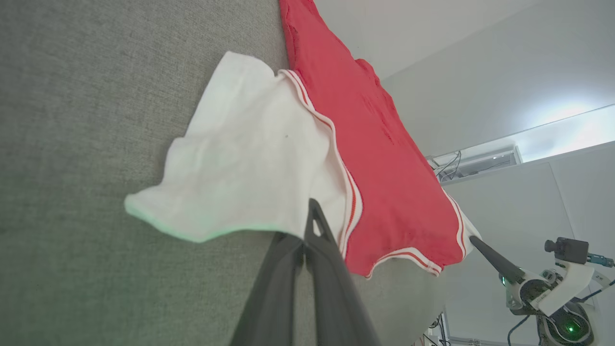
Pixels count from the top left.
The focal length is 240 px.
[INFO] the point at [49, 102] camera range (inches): 4.1
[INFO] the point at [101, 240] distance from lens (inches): 4.3
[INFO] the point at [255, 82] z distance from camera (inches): 7.2
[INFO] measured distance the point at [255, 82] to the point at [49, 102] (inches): 4.7
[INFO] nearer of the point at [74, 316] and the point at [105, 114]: point at [74, 316]
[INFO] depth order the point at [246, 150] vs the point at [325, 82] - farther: point at [325, 82]
